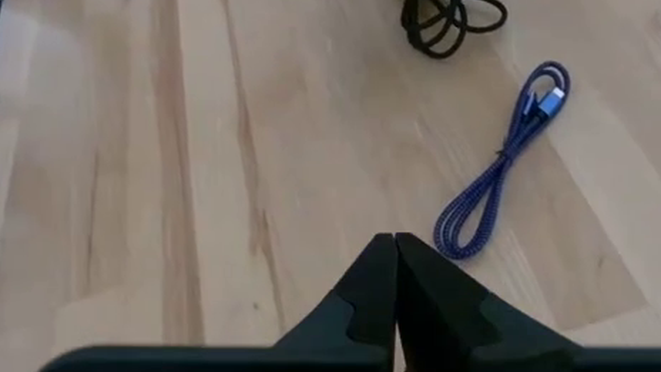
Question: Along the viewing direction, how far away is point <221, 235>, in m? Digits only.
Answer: 0.30

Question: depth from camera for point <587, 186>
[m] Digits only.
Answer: 0.27

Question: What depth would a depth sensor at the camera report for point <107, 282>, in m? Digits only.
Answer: 0.30

